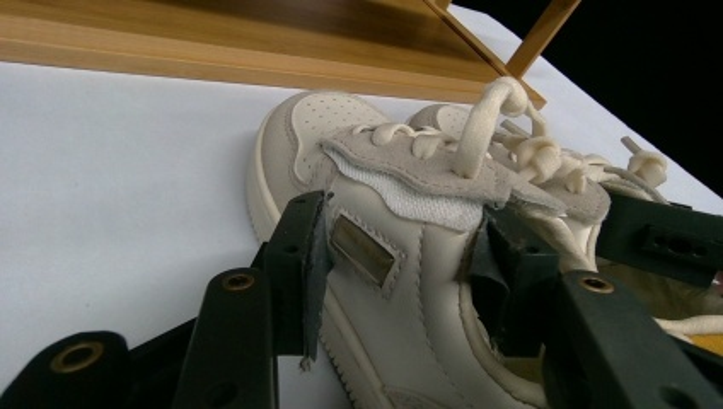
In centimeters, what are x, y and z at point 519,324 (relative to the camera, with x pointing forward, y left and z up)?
(7.3, -3.1, -2.4)

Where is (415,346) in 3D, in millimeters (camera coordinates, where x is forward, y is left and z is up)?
(79, -12, -31)

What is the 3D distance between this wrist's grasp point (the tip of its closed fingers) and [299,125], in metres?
0.05

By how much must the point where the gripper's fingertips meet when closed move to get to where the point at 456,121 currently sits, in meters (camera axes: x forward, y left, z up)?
(0.072, -0.037, 0.048)

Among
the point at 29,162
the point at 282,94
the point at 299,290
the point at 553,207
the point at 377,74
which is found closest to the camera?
the point at 299,290

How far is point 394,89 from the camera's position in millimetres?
251

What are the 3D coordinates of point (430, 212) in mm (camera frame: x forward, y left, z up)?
(82, -16, -2)

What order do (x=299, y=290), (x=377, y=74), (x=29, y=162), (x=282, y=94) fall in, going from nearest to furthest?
(x=299, y=290), (x=29, y=162), (x=282, y=94), (x=377, y=74)

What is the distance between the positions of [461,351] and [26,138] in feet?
0.52

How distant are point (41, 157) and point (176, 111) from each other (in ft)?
0.18

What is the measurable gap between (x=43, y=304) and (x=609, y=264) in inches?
6.77

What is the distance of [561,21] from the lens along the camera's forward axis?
31.4 cm

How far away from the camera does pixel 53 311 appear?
0.10 m

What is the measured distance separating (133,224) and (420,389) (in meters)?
0.10

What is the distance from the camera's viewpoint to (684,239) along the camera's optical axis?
3.86 inches

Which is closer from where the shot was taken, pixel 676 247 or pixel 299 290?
pixel 299 290

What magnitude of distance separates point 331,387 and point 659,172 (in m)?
0.12

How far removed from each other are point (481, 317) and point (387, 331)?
0.02 metres

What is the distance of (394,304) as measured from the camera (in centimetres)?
8.2

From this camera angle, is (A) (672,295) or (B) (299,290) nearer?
(B) (299,290)

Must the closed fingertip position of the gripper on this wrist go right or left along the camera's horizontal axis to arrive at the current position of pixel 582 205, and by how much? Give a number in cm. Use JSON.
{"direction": "right", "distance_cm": 5.2}

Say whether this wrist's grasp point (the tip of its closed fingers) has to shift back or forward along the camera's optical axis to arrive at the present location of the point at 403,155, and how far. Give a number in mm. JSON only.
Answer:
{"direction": "back", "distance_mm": 20}

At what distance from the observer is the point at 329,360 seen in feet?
0.34

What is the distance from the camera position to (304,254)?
0.237ft

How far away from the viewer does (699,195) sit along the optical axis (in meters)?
0.36

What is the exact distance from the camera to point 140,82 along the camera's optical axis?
0.554 feet
